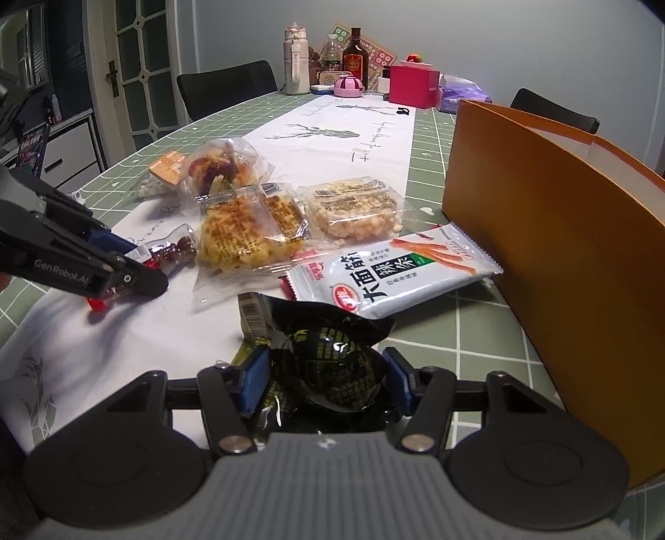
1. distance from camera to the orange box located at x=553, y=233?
It's 14.7 centimeters away.
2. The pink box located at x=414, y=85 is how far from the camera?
Its depth is about 72.4 centimeters.
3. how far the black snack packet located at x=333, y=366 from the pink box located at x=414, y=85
Close to 87.0 centimeters.
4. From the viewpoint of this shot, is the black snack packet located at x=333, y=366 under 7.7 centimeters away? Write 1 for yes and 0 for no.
0
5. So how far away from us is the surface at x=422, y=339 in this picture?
17.9 centimeters or so.
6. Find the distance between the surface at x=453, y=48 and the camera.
It's about 82.4 centimeters away.
